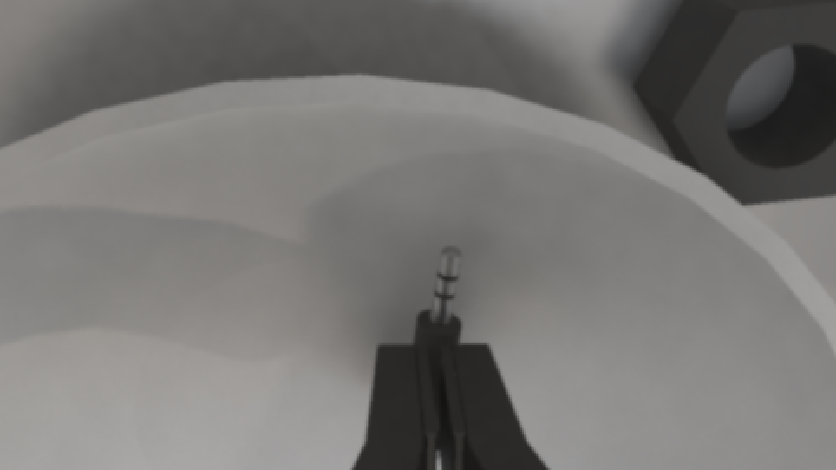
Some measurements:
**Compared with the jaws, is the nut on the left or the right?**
right

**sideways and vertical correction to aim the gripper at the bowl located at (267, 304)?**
2.8 centimetres left, 1.2 centimetres up

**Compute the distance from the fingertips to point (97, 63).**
around 7.8 centimetres

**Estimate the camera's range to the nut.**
around 14.4 centimetres

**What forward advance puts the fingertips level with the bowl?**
around 1.1 centimetres

